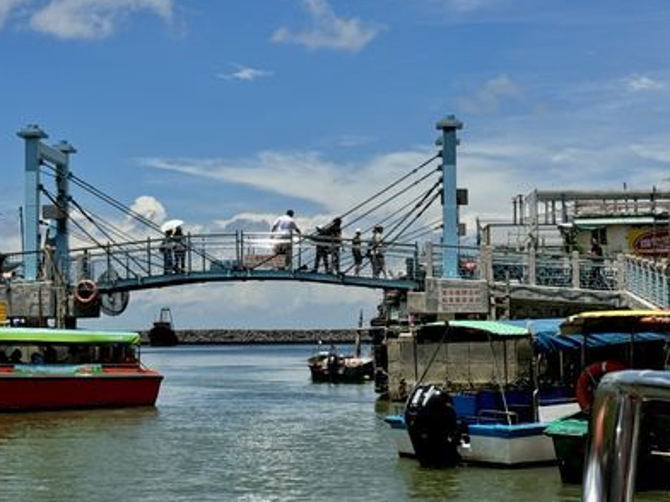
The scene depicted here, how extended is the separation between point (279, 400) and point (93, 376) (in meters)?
10.1

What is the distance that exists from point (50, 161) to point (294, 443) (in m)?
18.9

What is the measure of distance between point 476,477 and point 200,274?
20.6 meters

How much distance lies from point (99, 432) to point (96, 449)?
371 cm

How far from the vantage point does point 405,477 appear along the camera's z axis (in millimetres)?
18169

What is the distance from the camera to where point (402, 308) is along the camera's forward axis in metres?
41.7

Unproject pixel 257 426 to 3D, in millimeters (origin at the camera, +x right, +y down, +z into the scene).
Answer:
(-1903, 4287, 29513)

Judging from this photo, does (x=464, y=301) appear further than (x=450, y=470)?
Yes

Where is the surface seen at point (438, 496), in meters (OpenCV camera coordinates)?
(1.37, 3.27, 16.18)

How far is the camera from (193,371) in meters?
77.0

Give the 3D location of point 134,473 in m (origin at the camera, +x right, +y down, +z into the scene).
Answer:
(-3.19, 3.54, 19.06)

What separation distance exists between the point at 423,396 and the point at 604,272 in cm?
1242

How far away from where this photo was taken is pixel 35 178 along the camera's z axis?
37.7 m

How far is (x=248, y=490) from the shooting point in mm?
17220

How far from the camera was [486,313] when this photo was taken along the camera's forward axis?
3120 cm

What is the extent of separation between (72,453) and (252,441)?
4.50 metres

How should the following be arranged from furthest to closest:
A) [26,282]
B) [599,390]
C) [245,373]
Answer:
1. [245,373]
2. [26,282]
3. [599,390]

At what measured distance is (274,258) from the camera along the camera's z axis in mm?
36891

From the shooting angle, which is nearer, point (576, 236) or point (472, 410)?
point (472, 410)

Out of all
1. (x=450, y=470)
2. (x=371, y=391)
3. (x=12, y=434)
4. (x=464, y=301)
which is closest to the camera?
(x=450, y=470)

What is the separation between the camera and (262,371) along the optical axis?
77476 millimetres

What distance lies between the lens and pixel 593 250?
36643mm

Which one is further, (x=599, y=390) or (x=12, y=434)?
(x=12, y=434)
